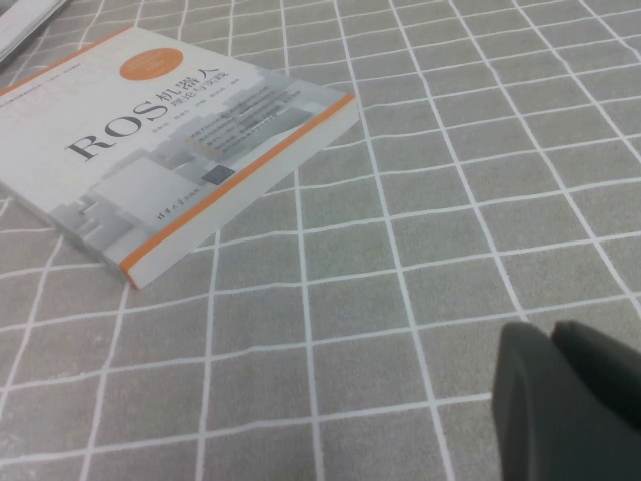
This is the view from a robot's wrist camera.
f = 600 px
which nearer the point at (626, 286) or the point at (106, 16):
the point at (626, 286)
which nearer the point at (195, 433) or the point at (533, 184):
the point at (195, 433)
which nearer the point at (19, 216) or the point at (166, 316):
the point at (166, 316)
